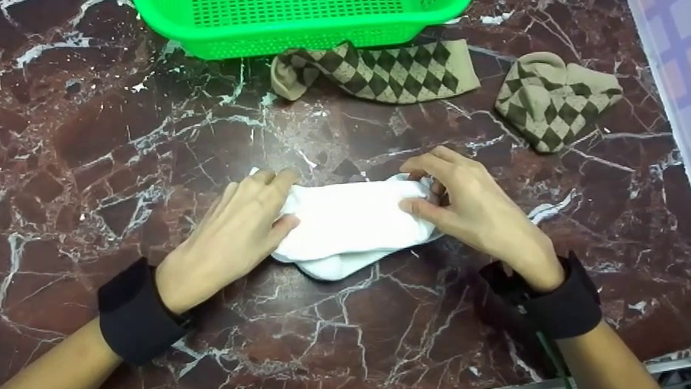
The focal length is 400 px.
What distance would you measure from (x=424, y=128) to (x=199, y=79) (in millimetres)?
290

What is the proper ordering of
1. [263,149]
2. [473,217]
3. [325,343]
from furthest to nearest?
[263,149], [325,343], [473,217]

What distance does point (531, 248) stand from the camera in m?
0.365

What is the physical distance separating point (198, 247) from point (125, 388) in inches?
7.51

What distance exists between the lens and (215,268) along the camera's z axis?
1.041 feet

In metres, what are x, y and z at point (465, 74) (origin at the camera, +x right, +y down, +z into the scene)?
(0.156, -0.156, 0.544)

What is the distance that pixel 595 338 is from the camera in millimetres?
383

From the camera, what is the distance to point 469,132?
1.757ft

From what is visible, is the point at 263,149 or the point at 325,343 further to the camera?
the point at 263,149

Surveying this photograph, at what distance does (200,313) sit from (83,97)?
28.8cm

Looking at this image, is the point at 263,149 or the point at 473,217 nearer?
the point at 473,217

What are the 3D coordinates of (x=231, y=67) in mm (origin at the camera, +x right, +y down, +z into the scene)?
(-144, -160, 499)

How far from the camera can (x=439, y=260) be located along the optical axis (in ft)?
1.587

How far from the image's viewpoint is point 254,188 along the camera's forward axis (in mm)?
349

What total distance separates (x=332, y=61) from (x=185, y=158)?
0.204m

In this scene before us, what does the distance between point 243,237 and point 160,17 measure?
0.820 ft

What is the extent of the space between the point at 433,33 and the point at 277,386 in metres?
0.486

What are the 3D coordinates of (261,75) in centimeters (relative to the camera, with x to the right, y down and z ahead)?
(-10.7, -15.0, 50.2)

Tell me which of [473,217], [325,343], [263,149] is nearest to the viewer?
[473,217]

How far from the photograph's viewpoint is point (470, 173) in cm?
38.4

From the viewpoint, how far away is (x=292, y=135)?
1.601 ft

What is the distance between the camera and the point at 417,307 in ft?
1.520
